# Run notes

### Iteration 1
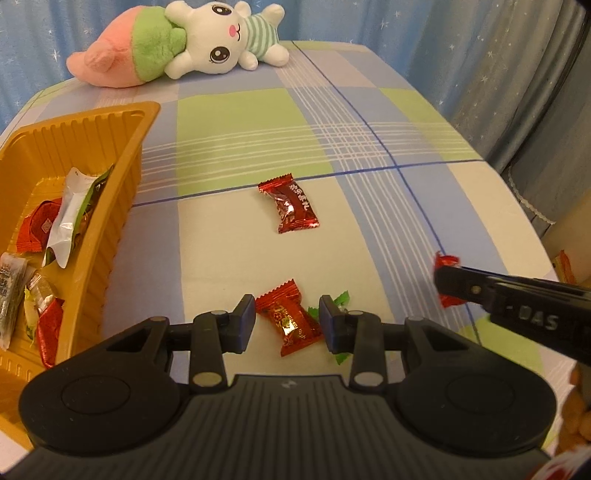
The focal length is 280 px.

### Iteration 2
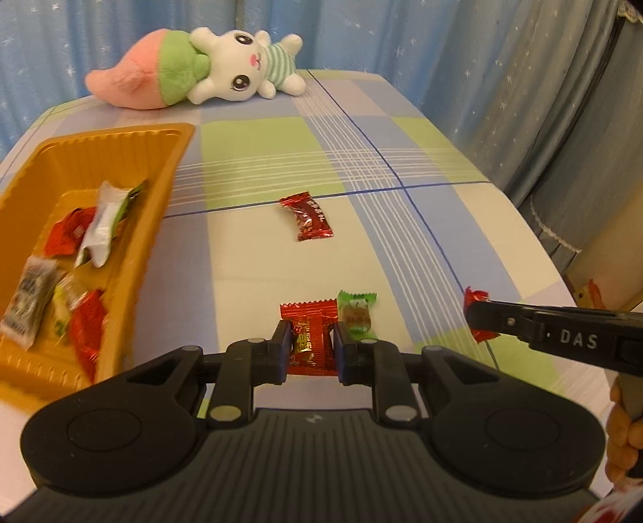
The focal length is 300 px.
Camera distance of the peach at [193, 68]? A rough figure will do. It's 351 millimeters away.
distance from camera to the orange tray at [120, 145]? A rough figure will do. Roughly 247 millimeters.
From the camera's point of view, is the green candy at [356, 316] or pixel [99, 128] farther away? It would be pixel [99, 128].
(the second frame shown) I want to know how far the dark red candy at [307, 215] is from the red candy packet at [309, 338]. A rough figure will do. Approximately 147 millimeters.
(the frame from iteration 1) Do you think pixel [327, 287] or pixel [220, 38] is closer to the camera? Pretty sure it's pixel [327, 287].
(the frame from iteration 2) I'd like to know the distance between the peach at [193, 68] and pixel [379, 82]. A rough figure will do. About 392 millimeters apart.
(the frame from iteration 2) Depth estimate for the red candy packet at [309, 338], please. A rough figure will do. That's 151 millimeters.
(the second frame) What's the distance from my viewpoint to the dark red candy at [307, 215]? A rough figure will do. Approximately 275 millimeters.
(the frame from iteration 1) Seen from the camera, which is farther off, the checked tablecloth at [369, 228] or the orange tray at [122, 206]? The checked tablecloth.
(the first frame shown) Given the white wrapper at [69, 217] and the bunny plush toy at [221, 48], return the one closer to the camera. It looks like the white wrapper is nearer.
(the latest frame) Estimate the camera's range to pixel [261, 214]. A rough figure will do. Depth: 286 millimeters.
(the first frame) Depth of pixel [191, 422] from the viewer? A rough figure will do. That's 45 millimeters.
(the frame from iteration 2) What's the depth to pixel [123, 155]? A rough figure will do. Depth: 255 millimeters.
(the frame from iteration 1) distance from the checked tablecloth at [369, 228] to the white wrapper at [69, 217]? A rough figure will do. 256 millimeters or so.
